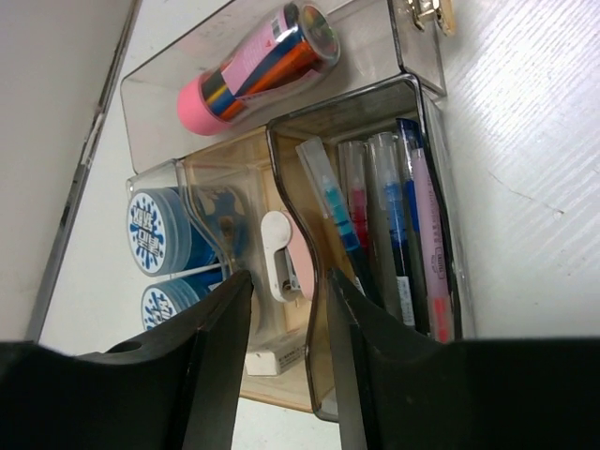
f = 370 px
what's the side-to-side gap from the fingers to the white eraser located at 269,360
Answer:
1.5 cm to the left
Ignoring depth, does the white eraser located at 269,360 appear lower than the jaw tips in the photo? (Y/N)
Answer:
Y
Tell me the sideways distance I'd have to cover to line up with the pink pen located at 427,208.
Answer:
7.2 cm to the right
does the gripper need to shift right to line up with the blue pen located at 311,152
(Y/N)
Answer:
Y
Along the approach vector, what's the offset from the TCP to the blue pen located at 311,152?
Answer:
approximately 9.3 cm
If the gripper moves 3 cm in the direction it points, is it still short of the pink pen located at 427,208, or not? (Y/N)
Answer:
Y
